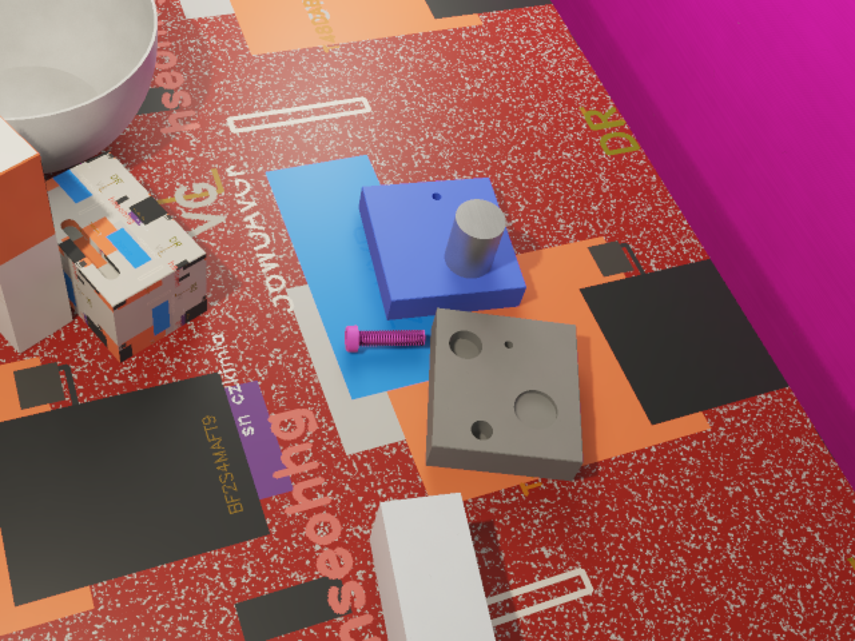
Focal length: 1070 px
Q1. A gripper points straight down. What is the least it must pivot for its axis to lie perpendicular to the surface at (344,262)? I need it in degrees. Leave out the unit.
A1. 0

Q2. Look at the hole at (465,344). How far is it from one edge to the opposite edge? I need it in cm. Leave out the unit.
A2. 2.0

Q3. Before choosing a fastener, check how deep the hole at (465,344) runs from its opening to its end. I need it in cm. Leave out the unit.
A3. 0.9

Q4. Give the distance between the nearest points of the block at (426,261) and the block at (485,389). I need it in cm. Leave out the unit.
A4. 1.0

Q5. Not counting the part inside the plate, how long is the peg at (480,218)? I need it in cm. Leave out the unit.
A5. 3.9

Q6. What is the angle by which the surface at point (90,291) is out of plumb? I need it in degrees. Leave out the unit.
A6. 1

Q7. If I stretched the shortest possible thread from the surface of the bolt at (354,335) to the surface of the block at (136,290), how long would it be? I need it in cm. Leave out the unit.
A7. 8.3

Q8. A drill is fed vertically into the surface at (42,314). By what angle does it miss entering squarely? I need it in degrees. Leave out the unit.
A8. 90

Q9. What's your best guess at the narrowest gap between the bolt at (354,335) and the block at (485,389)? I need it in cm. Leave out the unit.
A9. 0.4

